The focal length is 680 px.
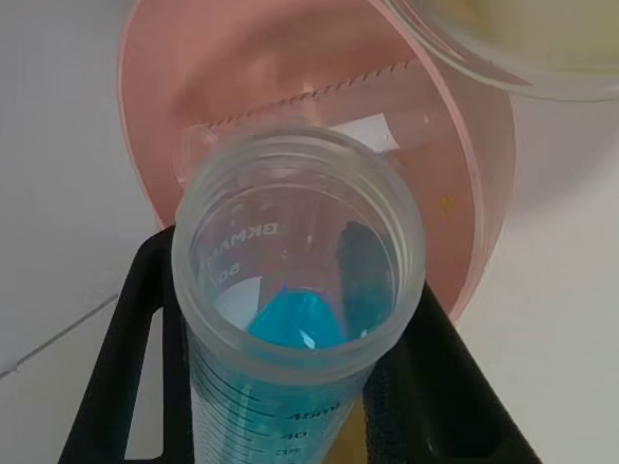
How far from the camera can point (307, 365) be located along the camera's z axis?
9.0 cm

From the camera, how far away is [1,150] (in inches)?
11.44

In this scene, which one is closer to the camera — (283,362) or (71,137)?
(283,362)

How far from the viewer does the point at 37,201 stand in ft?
1.056

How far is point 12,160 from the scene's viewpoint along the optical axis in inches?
11.78

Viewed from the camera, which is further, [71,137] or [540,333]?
[71,137]

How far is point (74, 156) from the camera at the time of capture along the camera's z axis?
1.085 ft

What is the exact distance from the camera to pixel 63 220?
1.128 feet

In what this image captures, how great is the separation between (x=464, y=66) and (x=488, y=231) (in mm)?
68

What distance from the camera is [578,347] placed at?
0.921 feet

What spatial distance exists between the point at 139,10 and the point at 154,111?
4.7 centimetres

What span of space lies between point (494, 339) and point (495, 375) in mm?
21

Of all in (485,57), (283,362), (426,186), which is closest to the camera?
(283,362)

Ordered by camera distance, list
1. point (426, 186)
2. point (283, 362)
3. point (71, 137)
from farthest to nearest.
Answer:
point (71, 137) → point (426, 186) → point (283, 362)

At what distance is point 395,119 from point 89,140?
175 millimetres

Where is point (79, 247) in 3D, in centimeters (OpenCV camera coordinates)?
(-12.7, 0.8, 36.2)

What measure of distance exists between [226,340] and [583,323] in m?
0.218

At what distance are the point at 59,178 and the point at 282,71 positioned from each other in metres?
0.132

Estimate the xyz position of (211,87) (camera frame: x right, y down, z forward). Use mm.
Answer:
(-40, -58, 274)

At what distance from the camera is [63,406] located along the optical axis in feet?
1.349

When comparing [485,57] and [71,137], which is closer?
[485,57]

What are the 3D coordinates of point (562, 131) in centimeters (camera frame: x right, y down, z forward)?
(8.3, -3.3, 24.3)

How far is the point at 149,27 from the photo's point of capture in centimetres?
23.8
